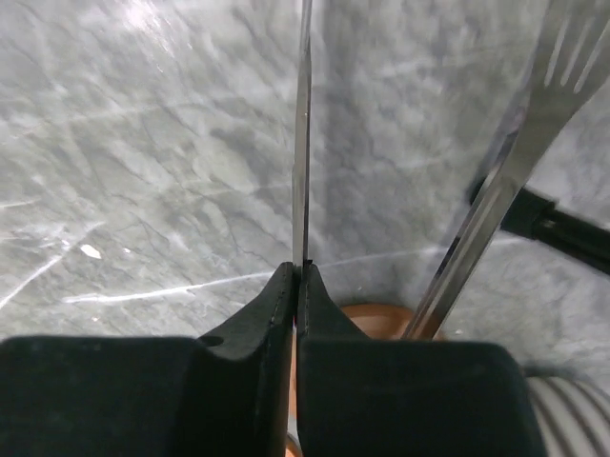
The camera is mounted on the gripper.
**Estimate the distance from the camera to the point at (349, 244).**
15.8 centimetres

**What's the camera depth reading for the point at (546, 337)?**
18.4 centimetres

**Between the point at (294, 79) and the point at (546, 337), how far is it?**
17.1 centimetres

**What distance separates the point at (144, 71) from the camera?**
12.6 centimetres

